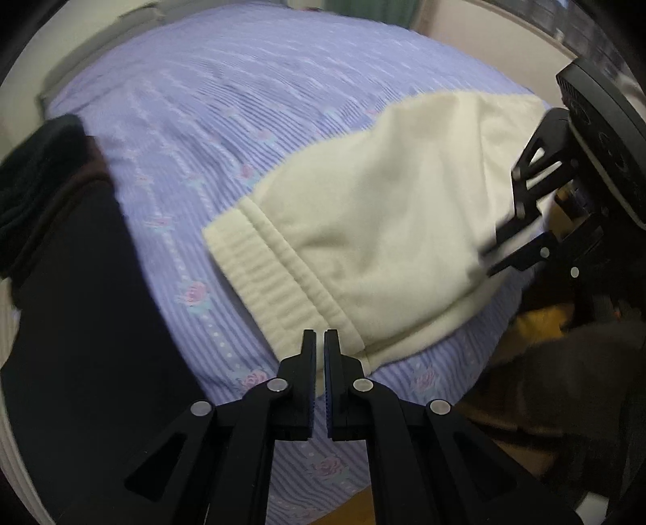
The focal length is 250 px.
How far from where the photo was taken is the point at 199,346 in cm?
18.1

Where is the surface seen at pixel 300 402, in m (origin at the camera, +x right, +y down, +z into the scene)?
(-0.006, 0.041, 0.073)

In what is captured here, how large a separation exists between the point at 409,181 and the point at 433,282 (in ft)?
0.33

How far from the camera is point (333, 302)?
0.548 feet

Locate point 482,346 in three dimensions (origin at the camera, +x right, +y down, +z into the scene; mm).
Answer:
(161, 71, 206)

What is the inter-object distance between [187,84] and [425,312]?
0.60 m

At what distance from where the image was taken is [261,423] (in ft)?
0.19

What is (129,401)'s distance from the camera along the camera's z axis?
0.426 feet

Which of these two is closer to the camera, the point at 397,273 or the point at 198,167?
the point at 397,273

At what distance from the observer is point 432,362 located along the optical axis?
192 mm

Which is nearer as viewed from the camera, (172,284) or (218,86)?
(172,284)

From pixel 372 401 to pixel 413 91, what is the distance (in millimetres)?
490

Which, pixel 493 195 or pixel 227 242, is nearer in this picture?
pixel 227 242

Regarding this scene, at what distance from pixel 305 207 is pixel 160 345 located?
0.16m

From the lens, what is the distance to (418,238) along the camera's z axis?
204mm

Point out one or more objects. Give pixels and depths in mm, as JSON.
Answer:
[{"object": "purple striped bed cover", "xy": [194, 133], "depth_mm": 282}]

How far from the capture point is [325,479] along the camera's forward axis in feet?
0.53

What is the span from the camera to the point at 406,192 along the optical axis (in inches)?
8.46
